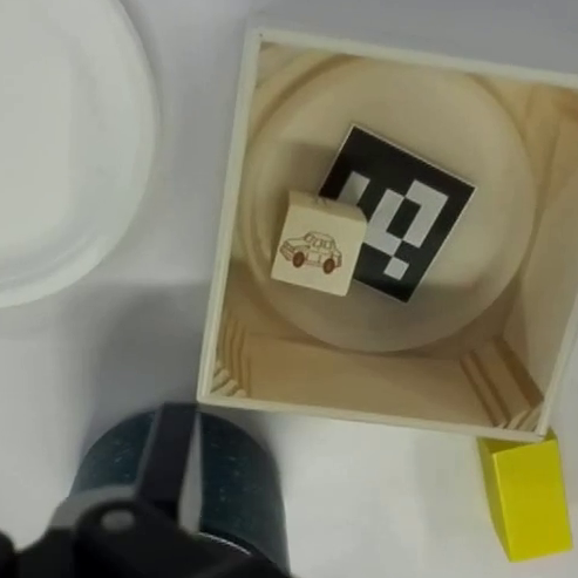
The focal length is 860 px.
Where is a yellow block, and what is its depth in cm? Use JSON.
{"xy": [530, 497], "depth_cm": 37.7}
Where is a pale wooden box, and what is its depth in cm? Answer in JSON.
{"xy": [379, 410], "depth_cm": 32.6}
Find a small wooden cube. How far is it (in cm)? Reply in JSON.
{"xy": [319, 246], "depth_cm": 31.5}
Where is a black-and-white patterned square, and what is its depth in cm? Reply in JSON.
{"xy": [419, 222], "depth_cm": 33.9}
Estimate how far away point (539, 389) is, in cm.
31.9
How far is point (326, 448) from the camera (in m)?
0.394
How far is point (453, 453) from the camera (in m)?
0.397
